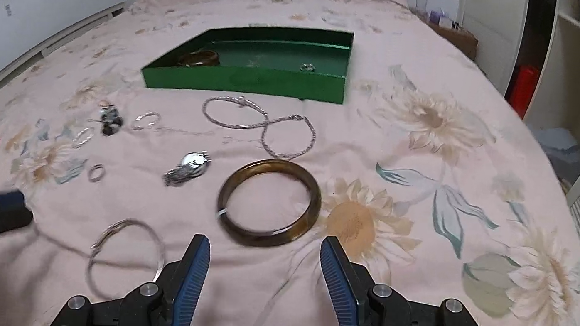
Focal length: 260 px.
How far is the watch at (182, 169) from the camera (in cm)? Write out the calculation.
Physical size: about 4.5 cm
Opposite edges: (164, 178), (209, 158)
Apparent size = sqrt((209 - 164)^2 + (178 - 158)^2) = 49 px
Distance from the camera = focal length * physical size / apparent size = 260 * 4.5 / 49 = 23.9 cm
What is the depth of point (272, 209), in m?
0.184
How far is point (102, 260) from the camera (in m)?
0.164
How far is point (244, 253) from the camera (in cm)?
16.2
